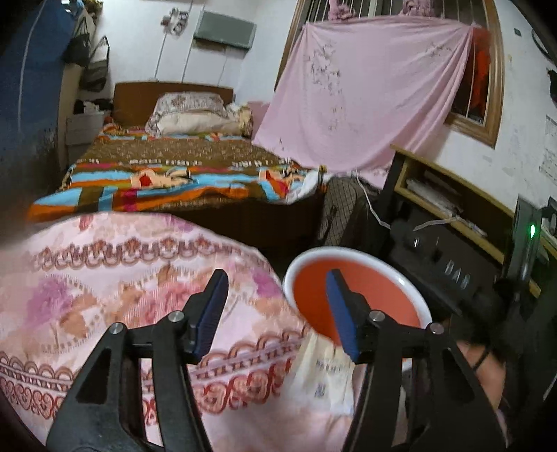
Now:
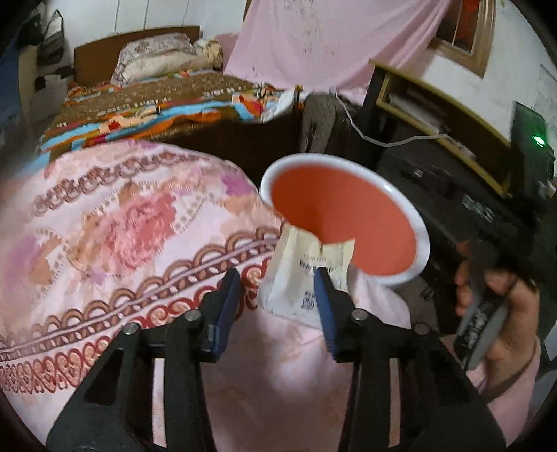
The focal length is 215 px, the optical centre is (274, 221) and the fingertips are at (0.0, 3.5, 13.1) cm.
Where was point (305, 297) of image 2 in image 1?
[318, 387]
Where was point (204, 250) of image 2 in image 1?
[239, 345]
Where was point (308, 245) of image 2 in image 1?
[325, 348]
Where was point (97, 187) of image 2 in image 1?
[136, 261]
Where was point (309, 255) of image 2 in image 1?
[324, 356]
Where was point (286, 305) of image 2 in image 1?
[303, 394]
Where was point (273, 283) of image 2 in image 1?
[294, 378]
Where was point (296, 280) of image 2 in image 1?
[312, 375]
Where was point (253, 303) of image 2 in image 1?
[277, 391]
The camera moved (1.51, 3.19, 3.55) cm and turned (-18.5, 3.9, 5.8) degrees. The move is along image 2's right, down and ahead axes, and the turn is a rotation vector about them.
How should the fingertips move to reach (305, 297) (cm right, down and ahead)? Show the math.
Match in image 1: (318, 387)
Lens distortion: too large to triangulate
Estimated depth: about 13.0 cm
Right of the camera: about 1.9 cm
Down from the camera: about 4.8 cm
From the fingertips = (right, down, depth) - fingertips = (1.9, 4.8, 13.0) - (0.0, 3.5, 13.1) = (1.9, 1.3, -0.1) cm
Between the fingers? maybe
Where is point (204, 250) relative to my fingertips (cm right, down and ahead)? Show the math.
Match in image 1: (239, 345)
Lens distortion: significant, but it mostly cancels in the depth
Corrected for the turn = (239, 345) rotated by (18.5, -3.9, -5.8) degrees = (237, 269)
Parallax in x = 237 - 204 = 33 px
Pixels from centre = 237 - 274 = -37 px
Depth = (focal length * move right - pixels from centre * move ahead) / parallax = (215 * 1.51 - (-37) * 3.55) / 33 = (324.65 - (-131.35)) / 33 = 456 / 33 = 13.8 cm
Right of the camera: about -4.7 cm
Down from the camera: about 1.9 cm
From the fingertips = (right, down, depth) - fingertips = (-4.7, 1.9, 13.8) - (0.0, 3.5, 13.1) = (-4.7, -1.6, 0.7) cm
Between the fingers? maybe
